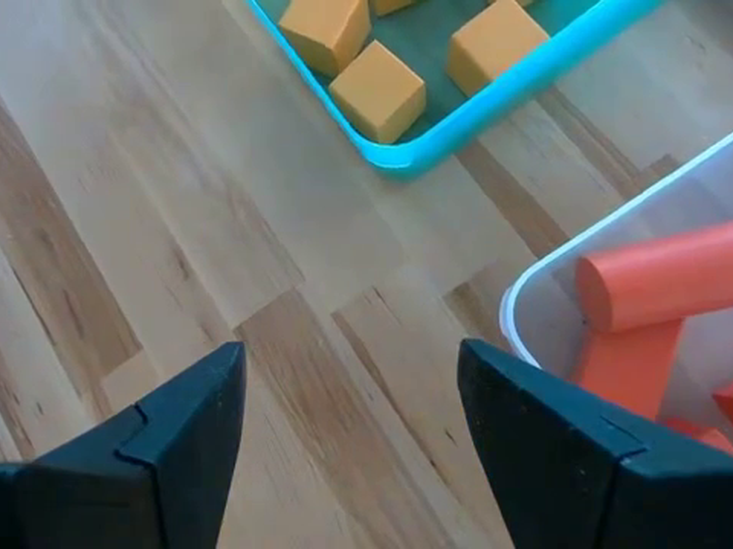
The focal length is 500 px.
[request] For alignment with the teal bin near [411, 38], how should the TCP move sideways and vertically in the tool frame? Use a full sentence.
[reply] In the wrist camera view, aligning the jaws with the teal bin takes a move of 4.0 cm right and 8.0 cm up.
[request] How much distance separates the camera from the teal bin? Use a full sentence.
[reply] Measured from the camera, the teal bin is 24.4 cm away.
